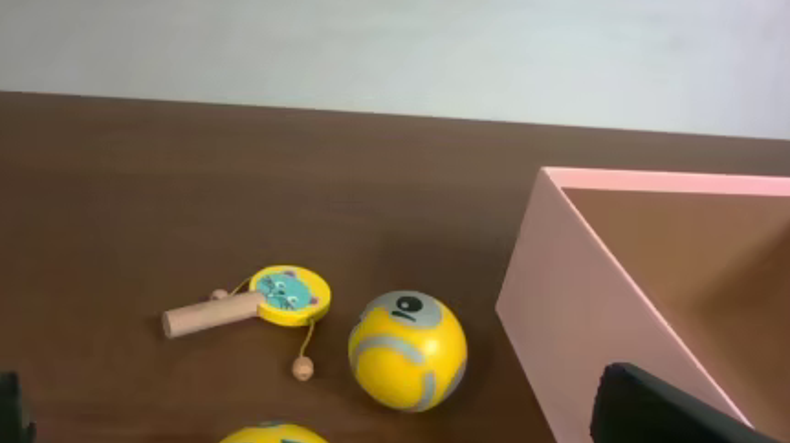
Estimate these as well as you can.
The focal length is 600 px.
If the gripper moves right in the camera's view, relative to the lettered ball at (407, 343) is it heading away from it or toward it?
Toward it.
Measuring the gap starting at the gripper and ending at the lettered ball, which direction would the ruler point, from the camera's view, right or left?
Right.
